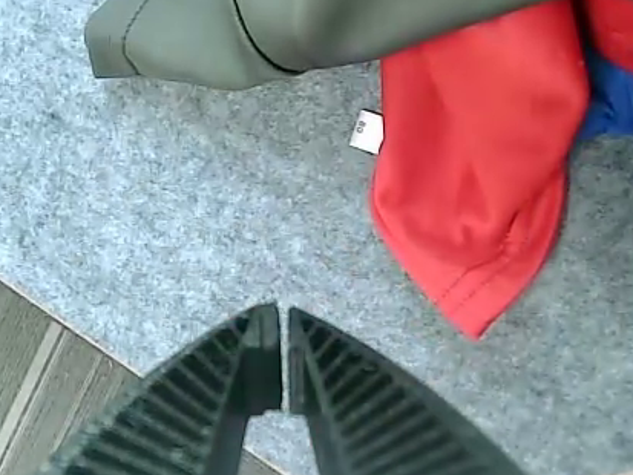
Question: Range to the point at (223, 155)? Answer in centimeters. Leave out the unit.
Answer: 26.8

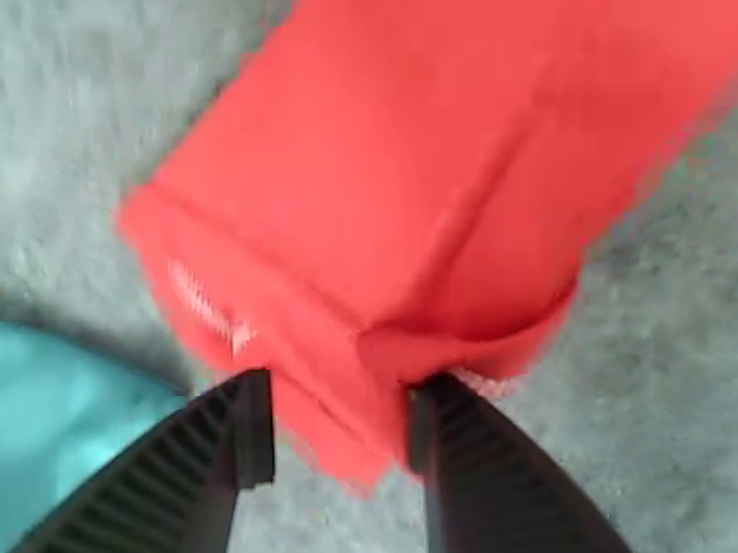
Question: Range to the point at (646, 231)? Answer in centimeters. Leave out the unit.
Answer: 23.2

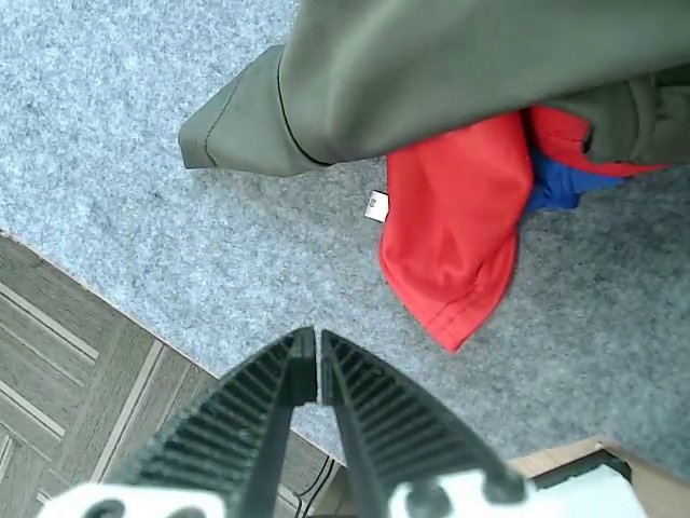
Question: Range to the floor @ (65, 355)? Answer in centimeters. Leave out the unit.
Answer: 109.6

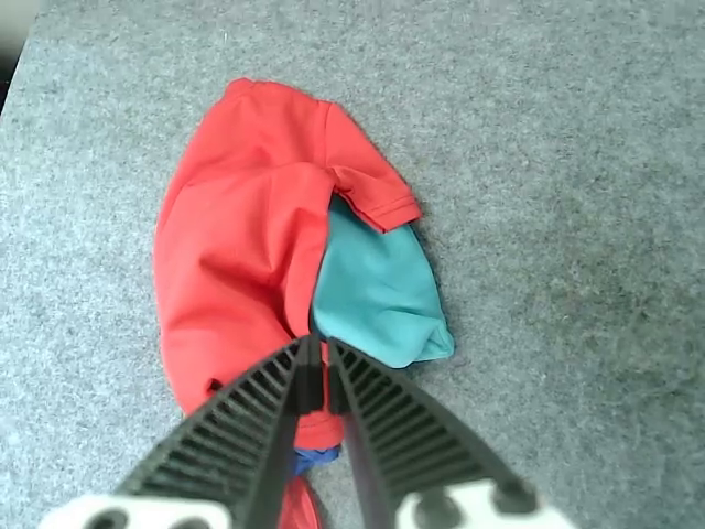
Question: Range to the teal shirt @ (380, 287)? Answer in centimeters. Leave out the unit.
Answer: 29.4

